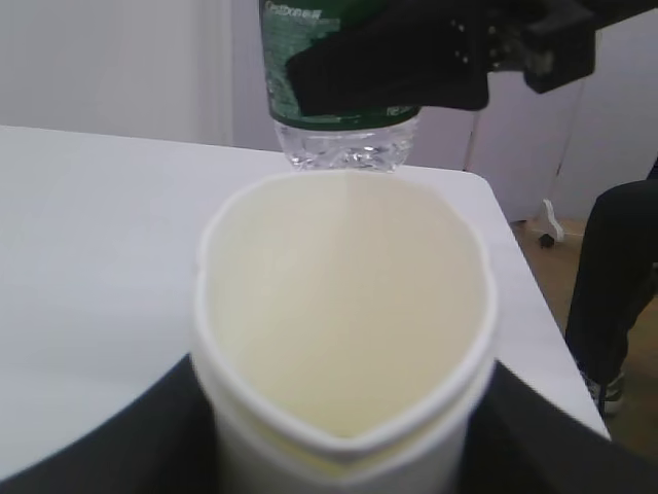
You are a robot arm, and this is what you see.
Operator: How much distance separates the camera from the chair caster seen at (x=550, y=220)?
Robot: 197.3 centimeters.
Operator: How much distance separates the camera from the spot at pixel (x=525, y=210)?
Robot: 200.0 centimeters.
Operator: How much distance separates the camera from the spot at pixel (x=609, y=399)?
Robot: 120.2 centimeters.
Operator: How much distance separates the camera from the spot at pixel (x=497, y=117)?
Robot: 176.3 centimeters.
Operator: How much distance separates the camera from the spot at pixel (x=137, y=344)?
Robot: 27.7 centimeters.
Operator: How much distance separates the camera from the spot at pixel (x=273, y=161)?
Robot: 52.5 centimeters.
